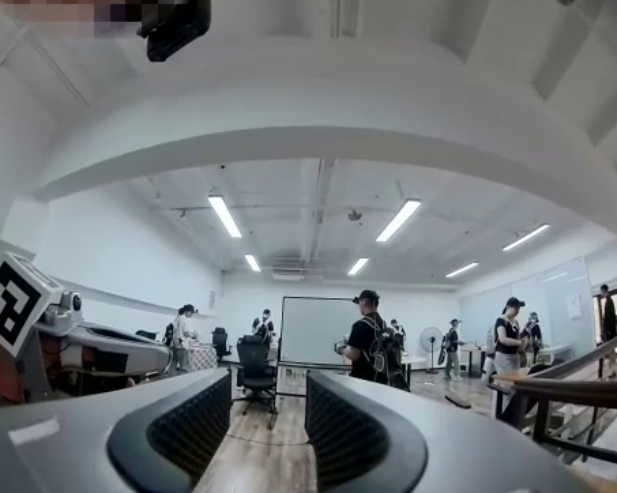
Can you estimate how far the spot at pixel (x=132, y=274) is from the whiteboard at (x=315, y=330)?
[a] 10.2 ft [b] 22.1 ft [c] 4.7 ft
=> [a] 10.2 ft
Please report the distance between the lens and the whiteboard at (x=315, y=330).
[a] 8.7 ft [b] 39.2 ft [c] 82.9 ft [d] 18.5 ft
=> [a] 8.7 ft
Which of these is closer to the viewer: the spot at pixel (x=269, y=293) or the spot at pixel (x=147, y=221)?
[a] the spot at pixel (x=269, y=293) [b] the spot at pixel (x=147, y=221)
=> [b] the spot at pixel (x=147, y=221)
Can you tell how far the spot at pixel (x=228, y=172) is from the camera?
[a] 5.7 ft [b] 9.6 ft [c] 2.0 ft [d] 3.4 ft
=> [b] 9.6 ft
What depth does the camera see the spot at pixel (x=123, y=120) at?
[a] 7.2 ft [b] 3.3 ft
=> [b] 3.3 ft
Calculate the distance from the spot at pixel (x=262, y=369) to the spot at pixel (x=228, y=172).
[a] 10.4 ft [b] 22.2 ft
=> [a] 10.4 ft
